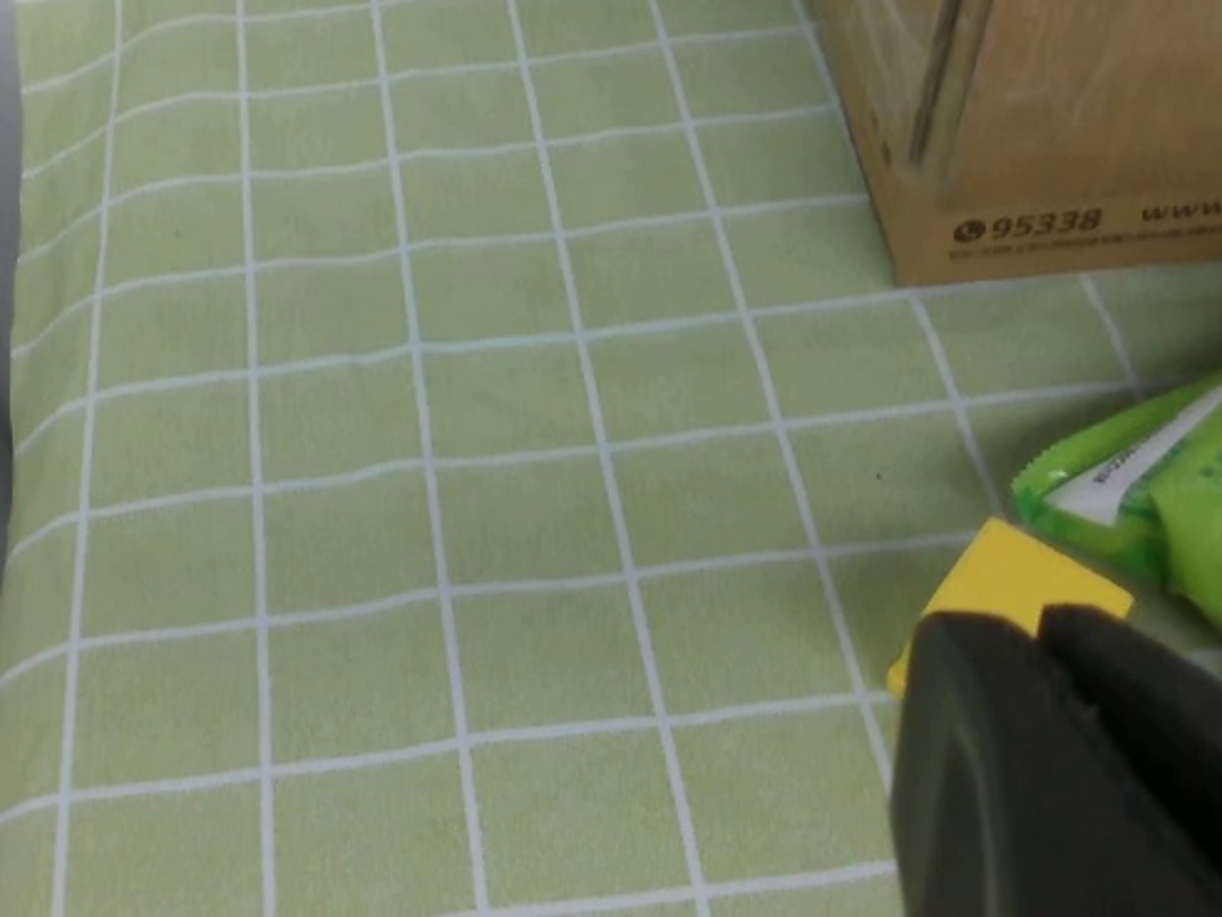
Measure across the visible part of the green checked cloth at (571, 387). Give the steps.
Real size ≈ 33.9 cm
Edges: (13, 387), (1141, 387)
Size in pixels = 1141 - 13 = 1128 px
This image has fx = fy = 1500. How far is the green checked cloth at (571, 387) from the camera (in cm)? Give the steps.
Distance from the camera = focal length * real size / size in pixels = 1500 * 33.9 / 1128 = 45.1 cm
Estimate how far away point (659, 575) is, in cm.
39.9
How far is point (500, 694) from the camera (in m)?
0.380
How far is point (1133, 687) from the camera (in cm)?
9.7
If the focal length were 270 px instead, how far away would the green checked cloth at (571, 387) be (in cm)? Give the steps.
Distance from the camera = focal length * real size / size in pixels = 270 * 33.9 / 1128 = 8.1 cm
